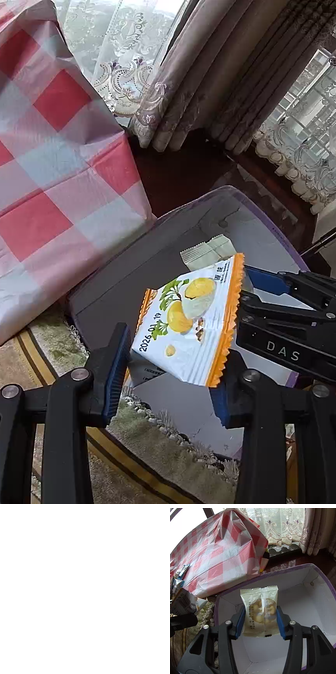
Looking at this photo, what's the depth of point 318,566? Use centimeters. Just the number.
78.9
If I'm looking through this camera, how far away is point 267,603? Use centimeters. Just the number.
11.1
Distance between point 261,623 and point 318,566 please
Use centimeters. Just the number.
121.7
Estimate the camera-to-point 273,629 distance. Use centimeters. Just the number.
10.3
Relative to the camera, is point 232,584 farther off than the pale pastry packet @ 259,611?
Yes
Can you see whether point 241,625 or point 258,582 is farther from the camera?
point 258,582
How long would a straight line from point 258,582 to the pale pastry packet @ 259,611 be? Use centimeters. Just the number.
11.0
